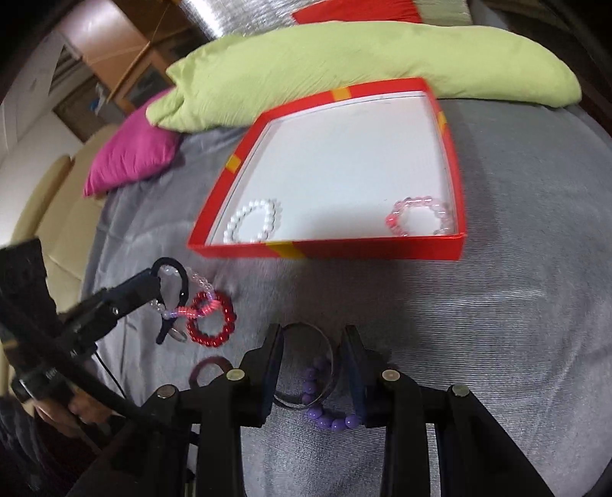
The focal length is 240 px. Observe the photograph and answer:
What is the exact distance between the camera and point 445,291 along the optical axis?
13.3 cm

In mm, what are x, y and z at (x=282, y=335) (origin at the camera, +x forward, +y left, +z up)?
(115, 14, -33)

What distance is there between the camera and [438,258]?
0.464ft

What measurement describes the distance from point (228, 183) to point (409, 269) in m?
0.249

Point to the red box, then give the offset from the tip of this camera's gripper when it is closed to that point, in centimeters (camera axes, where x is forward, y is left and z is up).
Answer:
(325, 250), offset (4.1, -1.0, 5.0)

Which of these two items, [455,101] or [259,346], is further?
[455,101]

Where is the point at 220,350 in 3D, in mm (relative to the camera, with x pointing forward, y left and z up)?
(188, 79, -71)

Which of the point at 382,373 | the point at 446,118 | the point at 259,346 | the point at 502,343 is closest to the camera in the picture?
the point at 382,373

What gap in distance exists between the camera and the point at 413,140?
19.5 centimetres

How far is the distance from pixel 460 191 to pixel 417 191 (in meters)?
0.048

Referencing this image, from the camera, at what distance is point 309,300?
0.571 feet

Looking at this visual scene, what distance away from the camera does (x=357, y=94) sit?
0.859ft

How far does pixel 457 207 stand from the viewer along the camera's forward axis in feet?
0.441

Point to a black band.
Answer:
[182,272]

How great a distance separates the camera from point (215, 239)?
258 mm

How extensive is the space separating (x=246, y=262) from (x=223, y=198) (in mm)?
114

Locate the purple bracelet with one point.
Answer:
[325, 415]

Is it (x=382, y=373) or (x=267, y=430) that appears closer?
(x=382, y=373)

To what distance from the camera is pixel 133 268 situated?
0.353m

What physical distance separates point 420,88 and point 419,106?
0.137 ft
